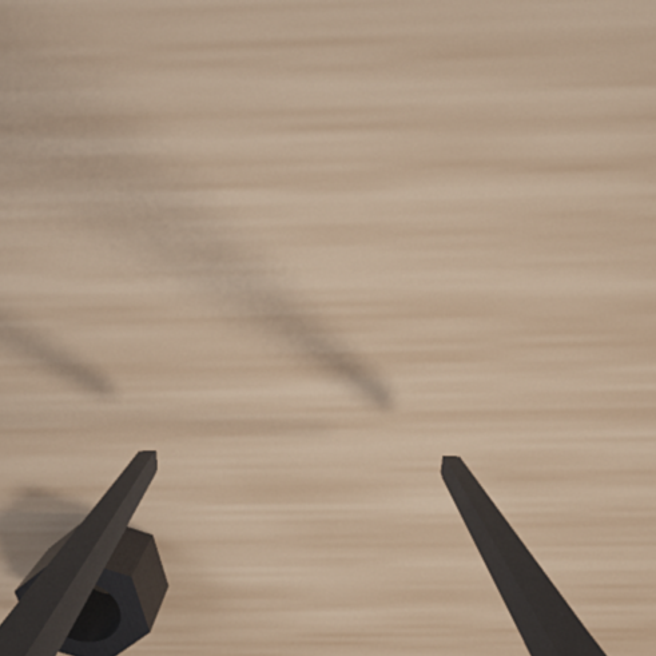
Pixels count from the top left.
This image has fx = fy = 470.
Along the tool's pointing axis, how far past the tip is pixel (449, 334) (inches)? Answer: 0.7 in
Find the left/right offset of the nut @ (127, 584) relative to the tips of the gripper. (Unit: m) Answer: 0.054 m to the left
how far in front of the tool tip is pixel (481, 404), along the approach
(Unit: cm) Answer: 1.8 cm
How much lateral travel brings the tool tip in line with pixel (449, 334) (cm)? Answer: 4.5 cm to the right
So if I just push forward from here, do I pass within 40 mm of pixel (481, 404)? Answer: nope
